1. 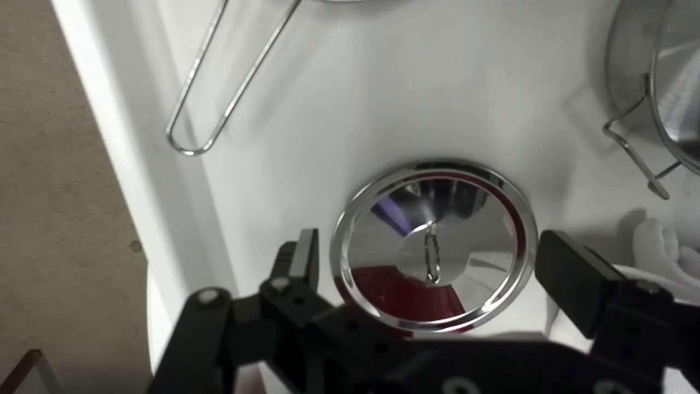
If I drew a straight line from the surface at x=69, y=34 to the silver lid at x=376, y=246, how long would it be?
14.9 cm.
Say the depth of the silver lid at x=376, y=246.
19.7 cm.
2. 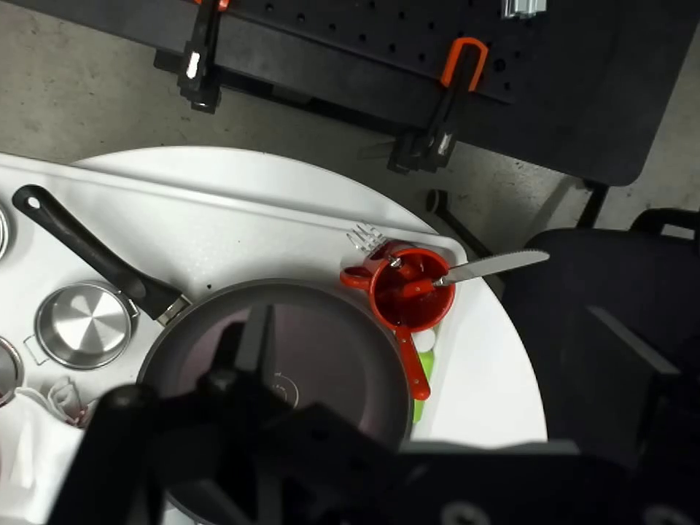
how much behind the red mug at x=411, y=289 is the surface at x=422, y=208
82.1 cm.
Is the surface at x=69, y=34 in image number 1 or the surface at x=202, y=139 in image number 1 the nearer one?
The surface at x=69, y=34 in image number 1.
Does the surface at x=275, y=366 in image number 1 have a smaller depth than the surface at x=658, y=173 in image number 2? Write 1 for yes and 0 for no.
1
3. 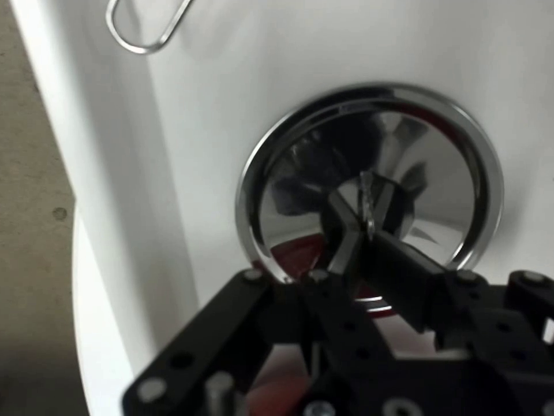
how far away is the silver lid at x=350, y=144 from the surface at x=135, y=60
8.2 cm.
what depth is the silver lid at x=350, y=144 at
15.9 cm.
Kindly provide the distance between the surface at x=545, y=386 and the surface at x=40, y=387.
159.8 cm.
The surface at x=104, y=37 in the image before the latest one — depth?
121.1 cm.
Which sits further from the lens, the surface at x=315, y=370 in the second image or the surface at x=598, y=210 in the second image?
The surface at x=598, y=210 in the second image.
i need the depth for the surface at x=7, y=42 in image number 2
117.1 cm.
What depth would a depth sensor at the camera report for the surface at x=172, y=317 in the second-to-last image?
53.8 cm.
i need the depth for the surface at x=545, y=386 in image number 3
7.6 cm.
